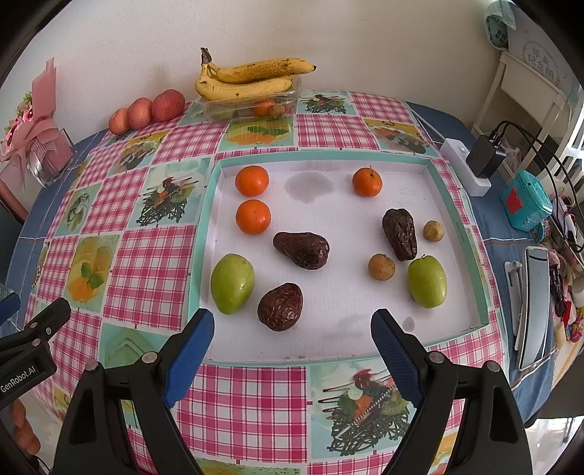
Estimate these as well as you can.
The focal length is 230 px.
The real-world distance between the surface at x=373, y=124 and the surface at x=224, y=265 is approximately 14 in.
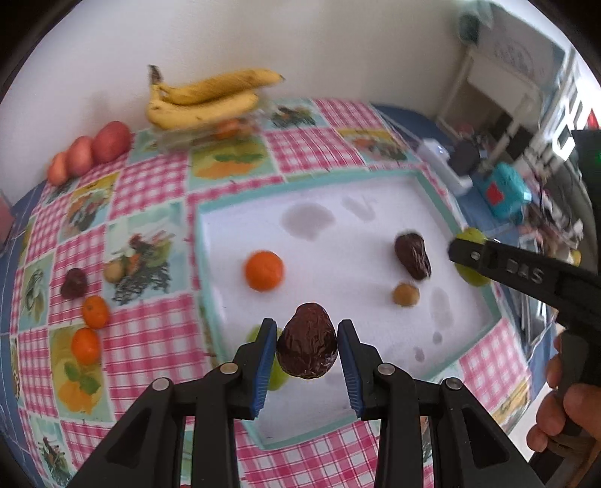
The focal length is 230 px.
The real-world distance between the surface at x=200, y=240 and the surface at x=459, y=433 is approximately 9 in.
